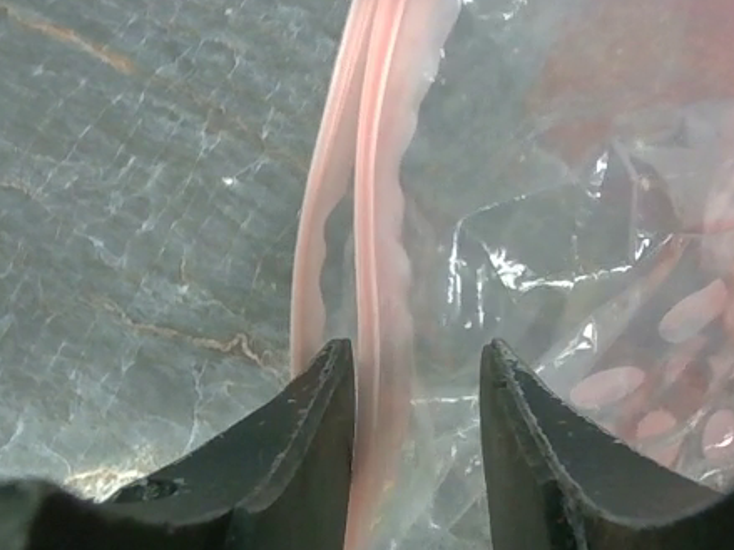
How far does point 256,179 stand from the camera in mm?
352

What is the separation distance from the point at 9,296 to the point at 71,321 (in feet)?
0.090

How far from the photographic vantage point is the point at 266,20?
0.395 metres

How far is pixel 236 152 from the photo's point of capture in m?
0.357

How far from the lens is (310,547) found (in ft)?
0.285

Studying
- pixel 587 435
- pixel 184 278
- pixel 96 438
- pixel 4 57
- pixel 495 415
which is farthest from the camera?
pixel 4 57

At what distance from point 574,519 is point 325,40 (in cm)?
36.9

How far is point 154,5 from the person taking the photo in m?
0.388

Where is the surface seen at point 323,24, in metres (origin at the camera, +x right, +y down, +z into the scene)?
(-0.023, -0.138, 0.400)

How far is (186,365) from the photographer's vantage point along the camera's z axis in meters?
0.310

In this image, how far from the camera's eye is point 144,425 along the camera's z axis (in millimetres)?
298

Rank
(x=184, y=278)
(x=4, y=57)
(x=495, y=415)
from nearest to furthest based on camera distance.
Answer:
(x=495, y=415) → (x=184, y=278) → (x=4, y=57)

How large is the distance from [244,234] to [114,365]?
8.0 cm

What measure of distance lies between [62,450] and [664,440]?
250 mm

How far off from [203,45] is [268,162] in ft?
0.256

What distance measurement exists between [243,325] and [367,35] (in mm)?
213

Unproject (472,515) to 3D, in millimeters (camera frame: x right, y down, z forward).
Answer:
(45, 101, 300)

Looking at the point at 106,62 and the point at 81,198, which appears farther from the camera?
the point at 106,62

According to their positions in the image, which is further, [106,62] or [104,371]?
[106,62]

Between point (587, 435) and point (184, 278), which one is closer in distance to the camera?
point (587, 435)

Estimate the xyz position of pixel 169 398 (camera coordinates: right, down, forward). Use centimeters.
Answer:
(-8.0, 5.1, 30.4)

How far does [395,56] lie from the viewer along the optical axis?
12.5cm

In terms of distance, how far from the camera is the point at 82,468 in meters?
0.288
